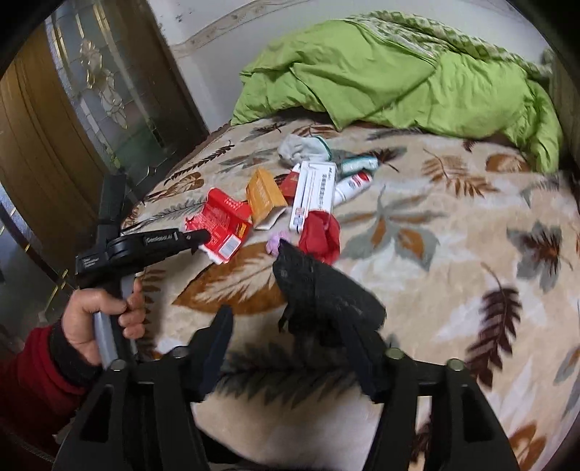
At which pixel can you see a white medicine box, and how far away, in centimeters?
(313, 191), 29.3 centimeters

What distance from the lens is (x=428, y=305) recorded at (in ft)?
0.58

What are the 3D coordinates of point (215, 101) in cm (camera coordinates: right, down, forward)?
(-38.7, -81.5, 98.0)

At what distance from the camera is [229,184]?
428mm

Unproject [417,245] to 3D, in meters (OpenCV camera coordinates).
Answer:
(0.153, -0.005, 0.228)

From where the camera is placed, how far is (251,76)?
672mm

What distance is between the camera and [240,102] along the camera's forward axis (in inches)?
26.32

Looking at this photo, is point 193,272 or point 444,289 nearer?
point 444,289

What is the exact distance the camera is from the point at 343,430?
0.431ft

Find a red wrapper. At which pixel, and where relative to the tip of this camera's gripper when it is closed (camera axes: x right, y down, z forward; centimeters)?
[321, 236], offset (3.6, -5.1, 10.0)

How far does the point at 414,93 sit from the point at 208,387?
2.117ft

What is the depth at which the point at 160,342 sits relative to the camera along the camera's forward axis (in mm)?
230

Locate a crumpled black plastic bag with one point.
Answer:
(319,290)

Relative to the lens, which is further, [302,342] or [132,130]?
[132,130]

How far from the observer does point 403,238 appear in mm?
241

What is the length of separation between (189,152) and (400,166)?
105.0cm

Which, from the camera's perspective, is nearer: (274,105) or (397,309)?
(397,309)

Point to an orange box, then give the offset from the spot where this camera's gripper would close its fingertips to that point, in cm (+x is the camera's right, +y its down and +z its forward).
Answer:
(262, 197), offset (-3.5, -11.2, 18.3)

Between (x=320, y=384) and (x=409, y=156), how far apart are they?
0.40m

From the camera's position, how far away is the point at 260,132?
59.2 cm

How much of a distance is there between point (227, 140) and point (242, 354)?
0.66 m

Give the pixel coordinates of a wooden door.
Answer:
(43,137)
